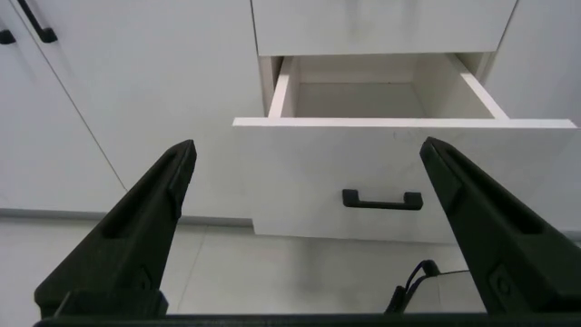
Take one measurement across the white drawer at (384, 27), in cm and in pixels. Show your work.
Real span ≈ 37.4 cm
Edge pixels: (255, 27), (505, 27)
Span in pixels = 505 − 255 = 250 px
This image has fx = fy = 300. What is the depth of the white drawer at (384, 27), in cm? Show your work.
Depth = focal length × real span / span in pixels = 300 × 37.4 / 250 = 44.9 cm
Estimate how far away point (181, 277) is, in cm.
77.5
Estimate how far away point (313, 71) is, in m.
0.730
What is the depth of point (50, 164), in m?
0.707
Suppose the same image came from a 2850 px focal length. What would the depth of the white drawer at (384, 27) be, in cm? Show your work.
Depth = focal length × real span / span in pixels = 2850 × 37.4 / 250 = 426.4 cm
